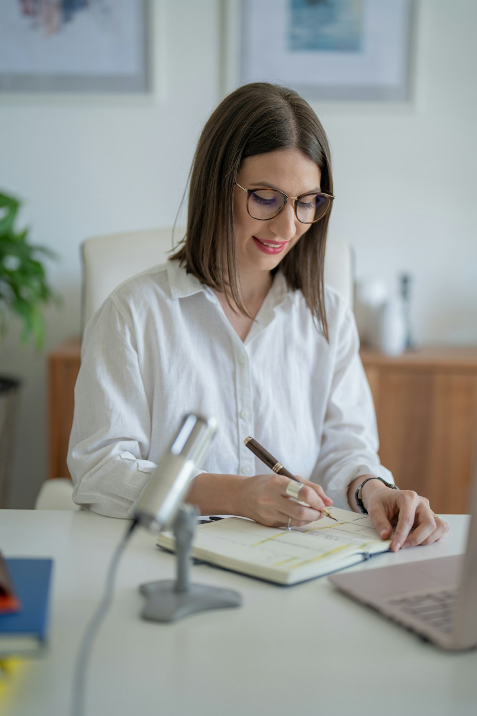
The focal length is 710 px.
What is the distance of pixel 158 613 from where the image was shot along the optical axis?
727mm

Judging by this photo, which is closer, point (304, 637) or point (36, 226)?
point (304, 637)

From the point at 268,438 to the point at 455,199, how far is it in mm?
1643

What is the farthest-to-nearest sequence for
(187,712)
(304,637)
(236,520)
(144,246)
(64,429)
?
(64,429)
(144,246)
(236,520)
(304,637)
(187,712)

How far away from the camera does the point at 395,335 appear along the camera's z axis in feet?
7.90

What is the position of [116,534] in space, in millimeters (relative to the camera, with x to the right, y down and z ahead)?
(-174, 252, 1009)

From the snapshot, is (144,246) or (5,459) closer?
(144,246)

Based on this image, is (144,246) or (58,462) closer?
(144,246)

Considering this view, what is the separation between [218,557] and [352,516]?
0.30 meters

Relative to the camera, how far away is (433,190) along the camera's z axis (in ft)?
8.66

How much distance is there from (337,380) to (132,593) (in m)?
0.82

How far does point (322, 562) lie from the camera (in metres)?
0.86

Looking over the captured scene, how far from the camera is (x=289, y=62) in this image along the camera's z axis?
8.36 ft

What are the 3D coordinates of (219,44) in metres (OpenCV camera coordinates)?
(-0.07, -1.12, 2.53)

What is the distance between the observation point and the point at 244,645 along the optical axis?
2.24 feet

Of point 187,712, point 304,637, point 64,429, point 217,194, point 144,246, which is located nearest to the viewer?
point 187,712

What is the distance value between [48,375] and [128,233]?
2.22ft

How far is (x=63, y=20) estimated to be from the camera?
2.49m

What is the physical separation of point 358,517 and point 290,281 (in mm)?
583

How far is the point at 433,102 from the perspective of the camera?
2.60 metres

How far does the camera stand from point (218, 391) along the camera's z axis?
53.7 inches

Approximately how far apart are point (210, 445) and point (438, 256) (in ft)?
5.43

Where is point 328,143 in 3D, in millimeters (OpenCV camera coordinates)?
(174, -414, 1371)
